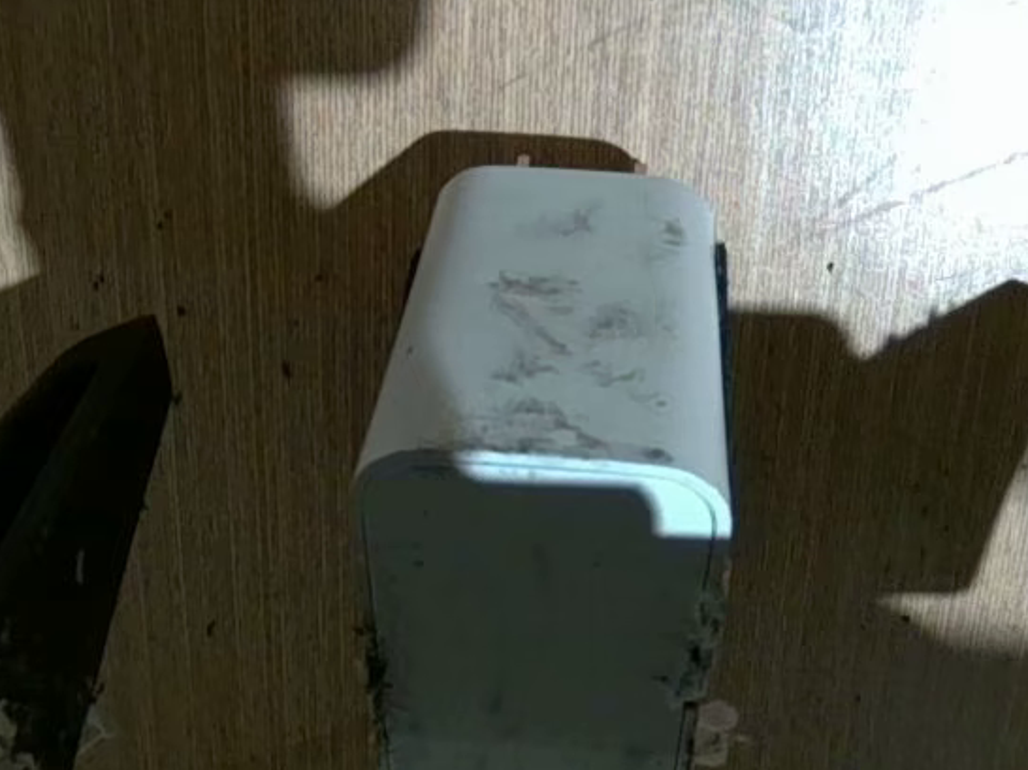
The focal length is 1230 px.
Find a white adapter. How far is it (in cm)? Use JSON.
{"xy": [541, 482], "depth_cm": 9.1}
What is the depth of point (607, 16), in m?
0.13
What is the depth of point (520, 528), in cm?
9.4
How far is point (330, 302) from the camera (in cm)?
14.8
